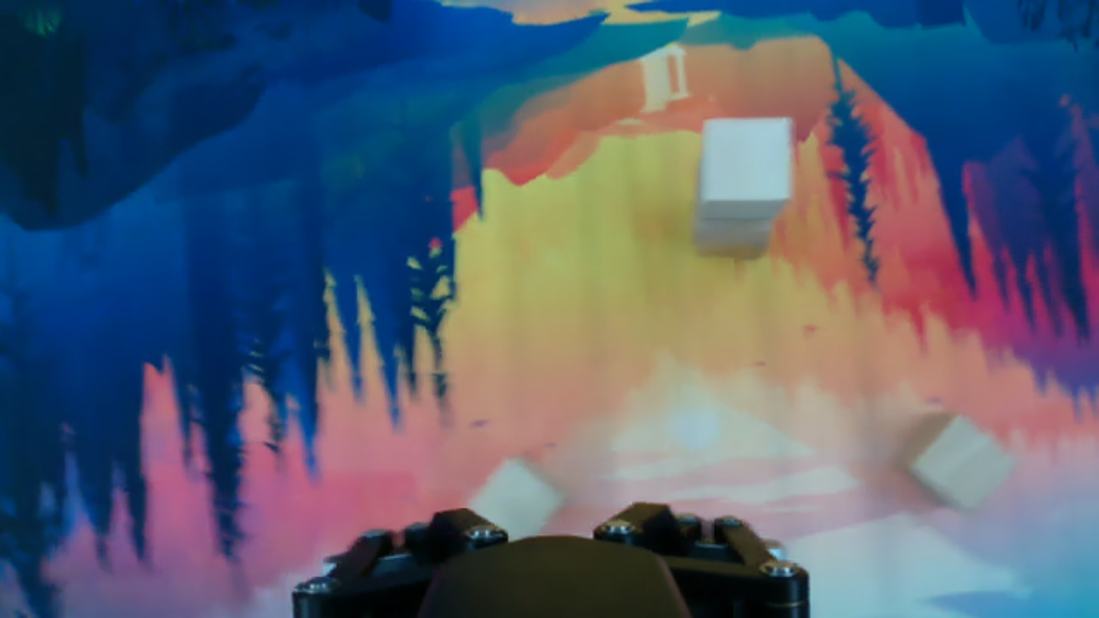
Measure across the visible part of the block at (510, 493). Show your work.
True size ≈ 3.2 cm
Endpoints: (488, 477), (547, 522)
Size in pixels = √((547 - 488)² + (522 - 477)²) = 74 px
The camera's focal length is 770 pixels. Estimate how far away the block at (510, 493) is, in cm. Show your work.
Depth = focal length × true size / size in pixels = 770 × 3.2 / 74 = 33.3 cm
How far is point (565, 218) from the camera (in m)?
0.379
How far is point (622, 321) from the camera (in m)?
0.371
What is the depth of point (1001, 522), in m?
0.343
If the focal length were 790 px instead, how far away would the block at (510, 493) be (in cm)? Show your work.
Depth = focal length × true size / size in pixels = 790 × 3.2 / 74 = 34.2 cm
